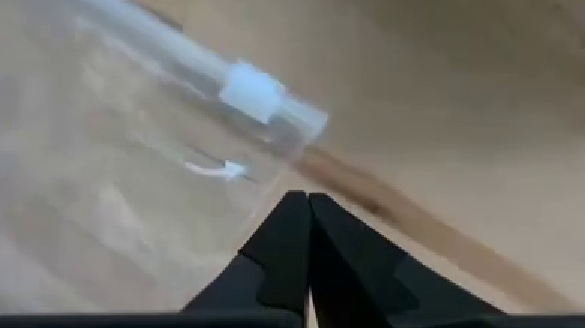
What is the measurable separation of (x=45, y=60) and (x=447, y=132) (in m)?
0.114

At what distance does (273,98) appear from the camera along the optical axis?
125 mm

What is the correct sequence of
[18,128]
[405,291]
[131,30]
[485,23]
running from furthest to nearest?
1. [18,128]
2. [131,30]
3. [485,23]
4. [405,291]

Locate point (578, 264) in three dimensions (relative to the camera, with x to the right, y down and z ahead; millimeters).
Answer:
(70, 24, 124)

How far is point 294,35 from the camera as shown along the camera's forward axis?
116 millimetres

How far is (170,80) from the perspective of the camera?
13.0 centimetres

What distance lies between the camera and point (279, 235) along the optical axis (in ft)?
0.273

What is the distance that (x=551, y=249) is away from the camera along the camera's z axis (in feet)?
0.407

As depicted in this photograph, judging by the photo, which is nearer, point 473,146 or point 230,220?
point 473,146

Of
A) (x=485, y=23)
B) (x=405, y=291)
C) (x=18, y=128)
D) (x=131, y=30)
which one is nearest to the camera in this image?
(x=405, y=291)

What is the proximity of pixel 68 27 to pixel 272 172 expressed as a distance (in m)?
0.071

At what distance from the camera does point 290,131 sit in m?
0.127

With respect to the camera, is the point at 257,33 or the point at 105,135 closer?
the point at 257,33

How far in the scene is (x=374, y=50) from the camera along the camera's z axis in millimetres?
114

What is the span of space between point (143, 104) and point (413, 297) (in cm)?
9.8

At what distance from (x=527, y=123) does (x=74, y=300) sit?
16.1cm

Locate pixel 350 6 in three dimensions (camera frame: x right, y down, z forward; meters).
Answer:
(0.013, -0.036, 0.111)

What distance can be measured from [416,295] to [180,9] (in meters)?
0.091

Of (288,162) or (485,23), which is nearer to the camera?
(485,23)

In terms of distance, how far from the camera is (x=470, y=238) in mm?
128

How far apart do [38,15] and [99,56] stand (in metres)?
0.022

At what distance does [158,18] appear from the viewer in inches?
4.85

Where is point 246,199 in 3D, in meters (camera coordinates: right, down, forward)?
(-0.013, 0.010, 0.140)
